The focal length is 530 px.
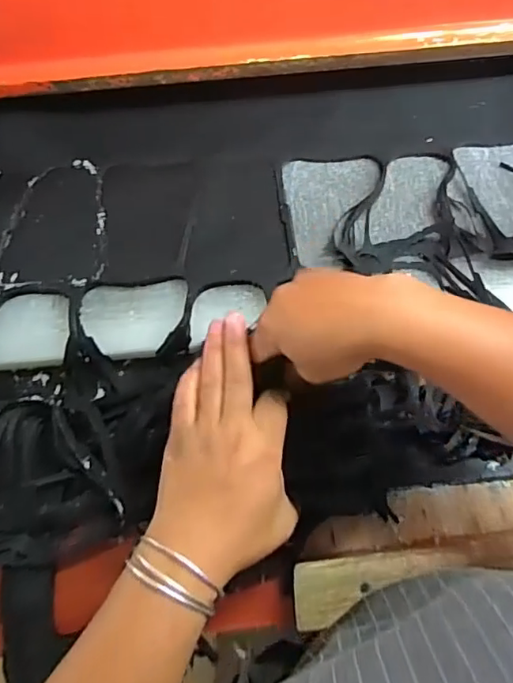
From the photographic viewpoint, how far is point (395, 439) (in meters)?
0.492

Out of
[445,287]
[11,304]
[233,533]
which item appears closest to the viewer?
[233,533]

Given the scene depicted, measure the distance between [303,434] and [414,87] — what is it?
0.406m

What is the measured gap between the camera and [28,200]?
1.938 feet

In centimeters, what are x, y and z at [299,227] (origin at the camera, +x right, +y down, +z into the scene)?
(4.7, -12.6, 55.2)

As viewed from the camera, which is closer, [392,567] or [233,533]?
[233,533]

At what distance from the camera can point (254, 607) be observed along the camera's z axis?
1.640 feet

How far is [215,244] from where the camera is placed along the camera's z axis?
548 mm

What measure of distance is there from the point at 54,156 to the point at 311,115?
0.293 meters

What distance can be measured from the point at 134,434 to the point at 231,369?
148mm

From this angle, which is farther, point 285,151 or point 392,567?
point 285,151

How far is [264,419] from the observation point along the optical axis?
413 millimetres

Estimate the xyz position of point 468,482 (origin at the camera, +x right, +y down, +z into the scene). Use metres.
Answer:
(0.186, 0.112, 0.486)

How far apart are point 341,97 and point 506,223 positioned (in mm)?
231

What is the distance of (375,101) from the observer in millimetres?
552

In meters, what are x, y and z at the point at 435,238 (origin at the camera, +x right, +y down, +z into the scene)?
(0.185, -0.108, 0.522)

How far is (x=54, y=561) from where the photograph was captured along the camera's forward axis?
1.714ft

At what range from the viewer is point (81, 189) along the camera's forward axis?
0.587 m

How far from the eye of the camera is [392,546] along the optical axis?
48.8 centimetres

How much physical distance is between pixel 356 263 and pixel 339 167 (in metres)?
0.122

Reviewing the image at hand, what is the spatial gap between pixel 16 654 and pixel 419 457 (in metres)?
0.344

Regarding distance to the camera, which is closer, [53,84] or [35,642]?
[35,642]

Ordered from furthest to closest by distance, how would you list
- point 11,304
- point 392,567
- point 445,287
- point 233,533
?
point 11,304
point 445,287
point 392,567
point 233,533
